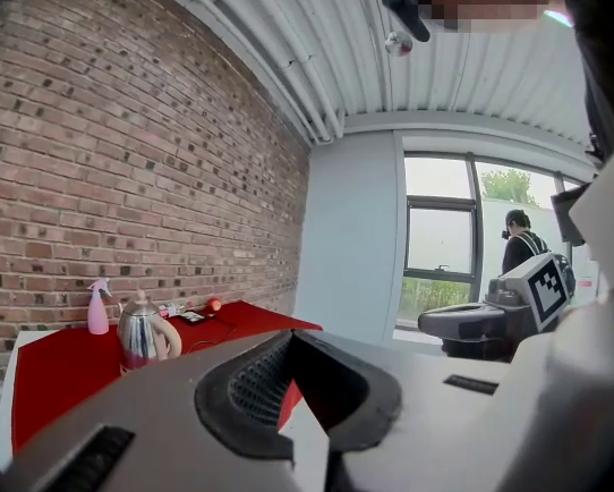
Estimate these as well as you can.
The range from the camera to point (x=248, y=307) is 1006 millimeters.
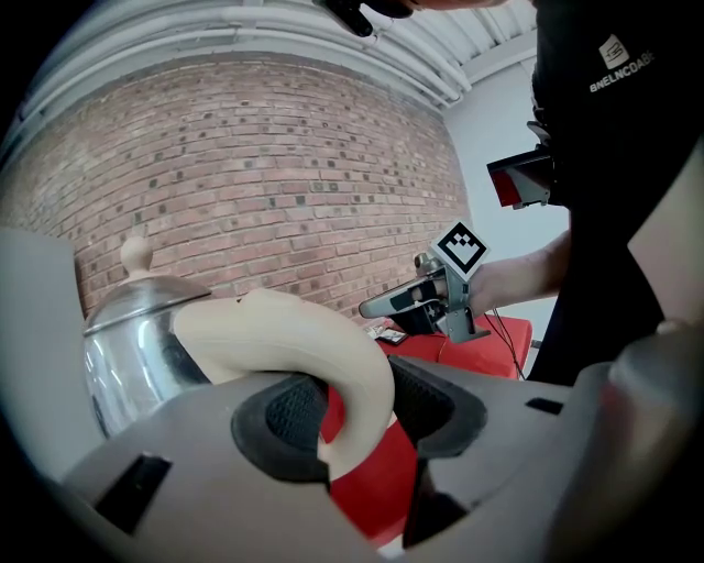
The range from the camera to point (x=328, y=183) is 668 millimeters.
